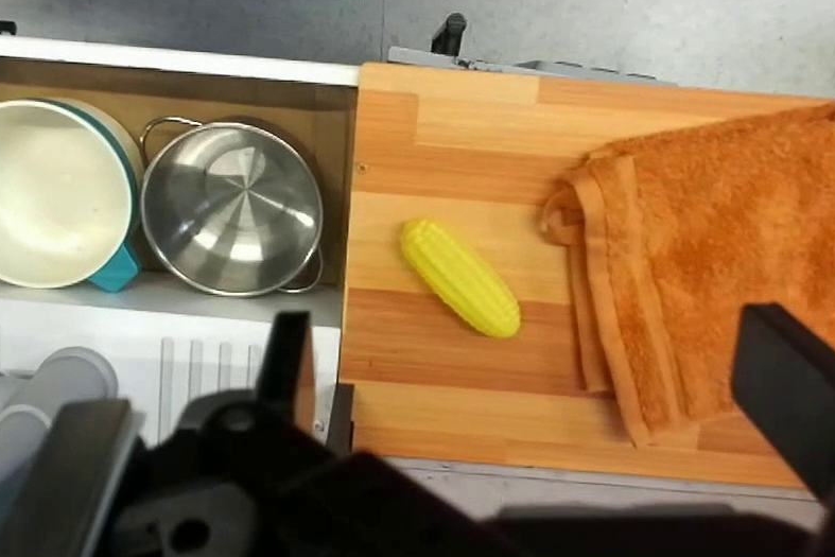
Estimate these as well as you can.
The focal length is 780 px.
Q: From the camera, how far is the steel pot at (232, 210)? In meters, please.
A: Around 0.537 m.
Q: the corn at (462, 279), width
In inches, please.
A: Just about 1.4 in.
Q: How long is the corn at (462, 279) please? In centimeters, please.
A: 9.4 cm.
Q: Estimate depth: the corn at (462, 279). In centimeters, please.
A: Looks like 45.5 cm.
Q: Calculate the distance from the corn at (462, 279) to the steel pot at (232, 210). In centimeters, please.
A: It comes to 17.8 cm.
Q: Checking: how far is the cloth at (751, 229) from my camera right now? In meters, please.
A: Around 0.458 m.
